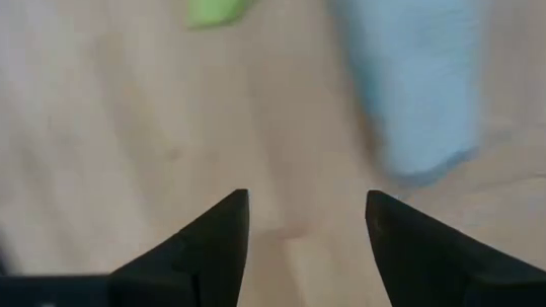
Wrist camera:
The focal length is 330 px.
> Please tell me the depth of the pale towel at pixel (417, 69) as seen from the camera.
The distance between the lens and the pale towel at pixel (417, 69) is 22.1 cm.
> Pixel (509, 32) is how far from the camera?
In this image, the depth of pixel (509, 32) is roughly 26.8 cm.
> Which of pixel (232, 210) and pixel (64, 1) is the camera farther from?
In this photo, of pixel (232, 210) and pixel (64, 1), the more distant one is pixel (64, 1).
> Estimate the distance between the camera and pixel (54, 236).
Measured from the camera, pixel (54, 236) is 38.8 cm away.
> Is pixel (216, 5) in excess of 70 cm from the lens? (yes/no)
No
> Please verify whether the lens is less than 10 cm from pixel (394, 56). (yes/no)
No
> distance from camera to pixel (522, 174)?
From the viewpoint of this photo, pixel (522, 174) is 30.1 cm away.
